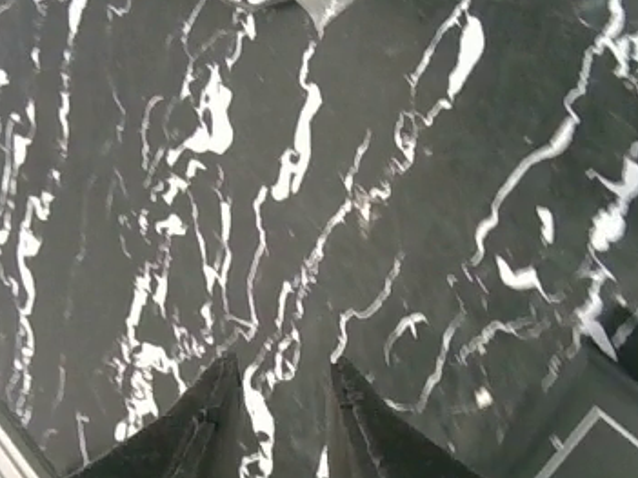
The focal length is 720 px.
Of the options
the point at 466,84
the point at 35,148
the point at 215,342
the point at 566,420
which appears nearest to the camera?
the point at 566,420

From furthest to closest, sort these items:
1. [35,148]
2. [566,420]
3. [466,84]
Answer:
[35,148], [466,84], [566,420]

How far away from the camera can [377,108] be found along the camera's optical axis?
275 millimetres

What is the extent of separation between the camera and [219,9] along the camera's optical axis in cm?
32.3

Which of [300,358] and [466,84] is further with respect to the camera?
[300,358]

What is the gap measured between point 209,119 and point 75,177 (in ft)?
0.410

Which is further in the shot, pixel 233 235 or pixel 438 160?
pixel 233 235

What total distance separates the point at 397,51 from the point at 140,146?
0.162 metres

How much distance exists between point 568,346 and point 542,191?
0.052 metres

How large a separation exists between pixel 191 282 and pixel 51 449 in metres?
0.216

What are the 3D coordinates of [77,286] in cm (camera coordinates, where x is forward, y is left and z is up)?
(43.3, 14.9, -2.9)

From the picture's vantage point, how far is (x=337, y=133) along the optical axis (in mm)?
289

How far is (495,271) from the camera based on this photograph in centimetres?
25.2

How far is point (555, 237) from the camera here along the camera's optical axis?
237mm

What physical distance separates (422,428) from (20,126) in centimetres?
32.3

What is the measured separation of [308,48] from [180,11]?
83 millimetres

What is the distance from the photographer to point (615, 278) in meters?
0.226

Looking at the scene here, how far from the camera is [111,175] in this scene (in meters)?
0.393

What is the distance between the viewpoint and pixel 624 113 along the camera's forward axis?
8.62 inches

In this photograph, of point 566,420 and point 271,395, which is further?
point 271,395

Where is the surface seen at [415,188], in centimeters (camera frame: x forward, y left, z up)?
(26.9, -3.6, 1.9)

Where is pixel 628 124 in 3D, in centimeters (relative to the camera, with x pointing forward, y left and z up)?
(21.9, -9.2, 3.4)

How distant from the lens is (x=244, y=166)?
325 millimetres
